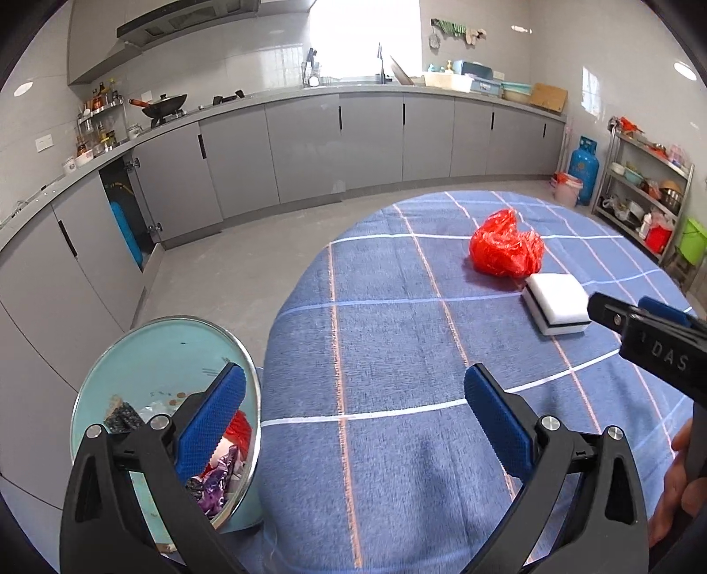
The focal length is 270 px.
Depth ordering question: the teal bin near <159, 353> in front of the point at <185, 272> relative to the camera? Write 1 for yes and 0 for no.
1
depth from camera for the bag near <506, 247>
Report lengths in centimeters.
about 21.7 centimeters
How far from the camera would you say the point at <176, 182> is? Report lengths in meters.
about 1.252 meters
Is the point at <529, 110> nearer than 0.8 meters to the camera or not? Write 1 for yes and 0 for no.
0
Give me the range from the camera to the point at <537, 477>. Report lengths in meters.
about 0.041 meters
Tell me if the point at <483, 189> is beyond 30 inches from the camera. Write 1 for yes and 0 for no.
1
